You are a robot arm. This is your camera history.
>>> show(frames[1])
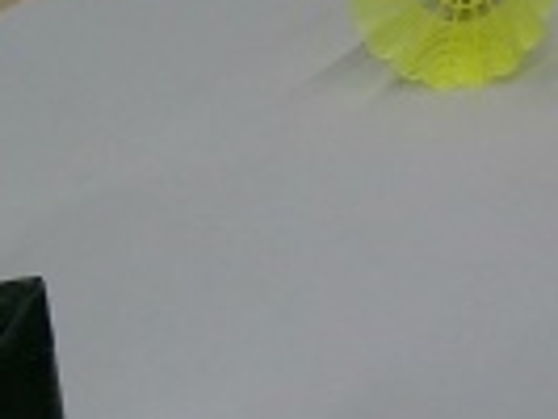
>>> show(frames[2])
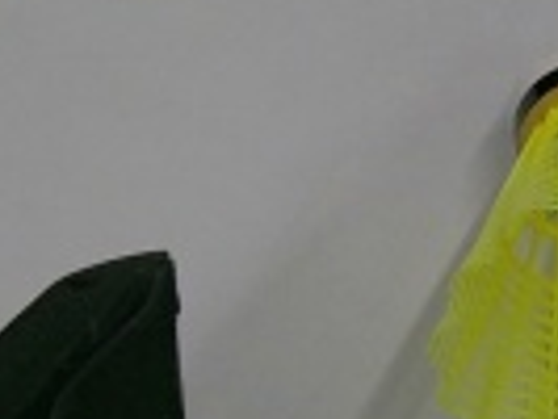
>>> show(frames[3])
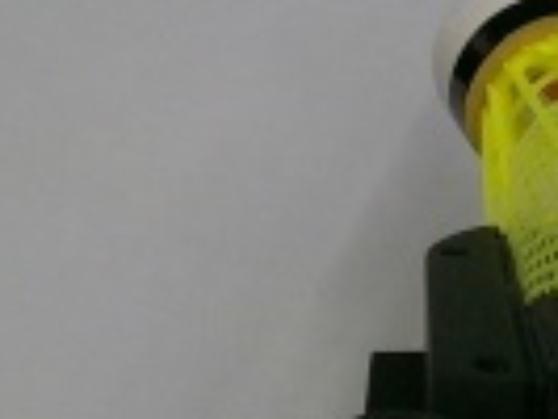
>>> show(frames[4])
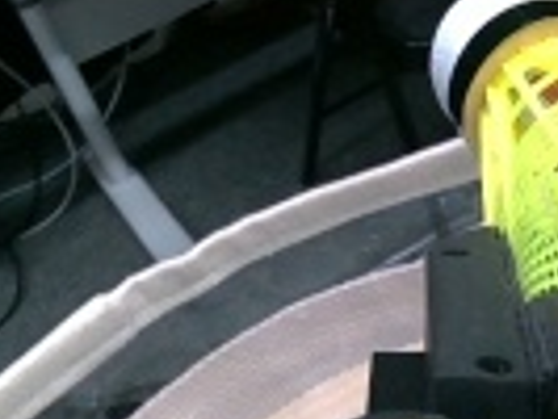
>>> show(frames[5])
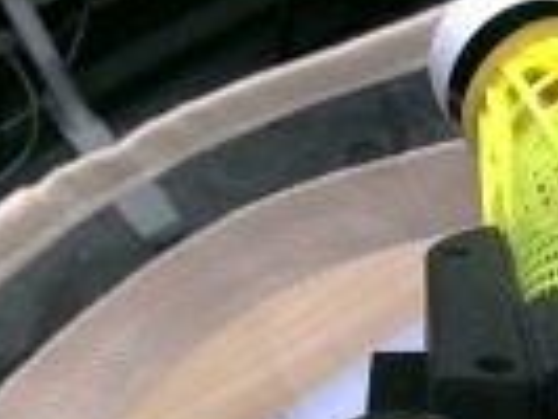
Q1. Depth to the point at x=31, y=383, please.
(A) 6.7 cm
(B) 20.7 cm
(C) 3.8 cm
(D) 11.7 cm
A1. B

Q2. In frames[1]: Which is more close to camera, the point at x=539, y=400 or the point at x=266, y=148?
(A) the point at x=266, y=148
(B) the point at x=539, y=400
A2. B

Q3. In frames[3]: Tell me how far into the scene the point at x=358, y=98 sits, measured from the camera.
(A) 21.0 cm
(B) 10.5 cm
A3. A

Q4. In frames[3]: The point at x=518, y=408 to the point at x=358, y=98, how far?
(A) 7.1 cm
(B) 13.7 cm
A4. B

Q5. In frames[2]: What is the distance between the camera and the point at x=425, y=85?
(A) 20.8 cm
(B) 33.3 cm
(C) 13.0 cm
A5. A

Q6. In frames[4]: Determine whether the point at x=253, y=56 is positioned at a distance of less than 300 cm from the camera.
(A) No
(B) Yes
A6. B

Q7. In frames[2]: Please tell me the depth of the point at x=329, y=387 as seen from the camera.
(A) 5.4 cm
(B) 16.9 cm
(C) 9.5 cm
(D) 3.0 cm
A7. B

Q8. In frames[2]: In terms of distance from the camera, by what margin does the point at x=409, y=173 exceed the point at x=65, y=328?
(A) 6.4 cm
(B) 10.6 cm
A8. B

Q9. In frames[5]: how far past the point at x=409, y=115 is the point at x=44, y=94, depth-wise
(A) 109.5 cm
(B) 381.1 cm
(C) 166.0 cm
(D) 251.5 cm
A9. C

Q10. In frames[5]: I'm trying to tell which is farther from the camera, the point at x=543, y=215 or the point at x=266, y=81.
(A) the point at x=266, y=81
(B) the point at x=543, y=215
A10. A

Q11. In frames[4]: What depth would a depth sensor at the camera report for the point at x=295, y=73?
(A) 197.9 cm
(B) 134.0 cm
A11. A

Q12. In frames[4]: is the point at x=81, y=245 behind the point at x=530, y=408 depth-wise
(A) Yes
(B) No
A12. A

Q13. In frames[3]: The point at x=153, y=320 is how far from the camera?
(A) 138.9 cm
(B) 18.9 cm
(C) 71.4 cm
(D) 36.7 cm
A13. B

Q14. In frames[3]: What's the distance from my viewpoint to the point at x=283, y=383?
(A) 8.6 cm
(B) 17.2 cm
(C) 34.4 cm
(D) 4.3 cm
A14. B

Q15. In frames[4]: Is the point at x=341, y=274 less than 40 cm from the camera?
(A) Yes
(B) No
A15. A

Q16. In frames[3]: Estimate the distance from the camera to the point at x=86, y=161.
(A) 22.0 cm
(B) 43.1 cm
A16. A

